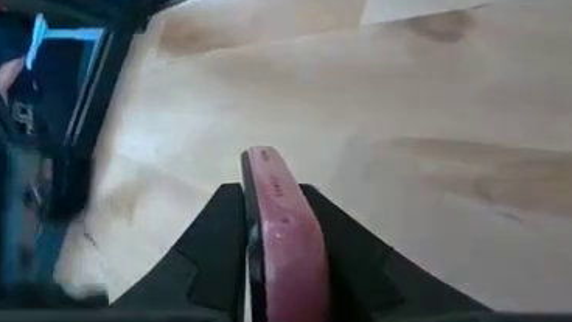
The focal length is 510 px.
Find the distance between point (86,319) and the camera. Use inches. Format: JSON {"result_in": 1.3}
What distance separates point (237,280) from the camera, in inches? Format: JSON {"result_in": 2.6}
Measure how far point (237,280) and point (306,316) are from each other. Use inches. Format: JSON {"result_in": 0.4}
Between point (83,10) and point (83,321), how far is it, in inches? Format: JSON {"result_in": 21.8}
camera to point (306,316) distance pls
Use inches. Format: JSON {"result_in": 2.6}
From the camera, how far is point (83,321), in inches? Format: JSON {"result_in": 1.3}
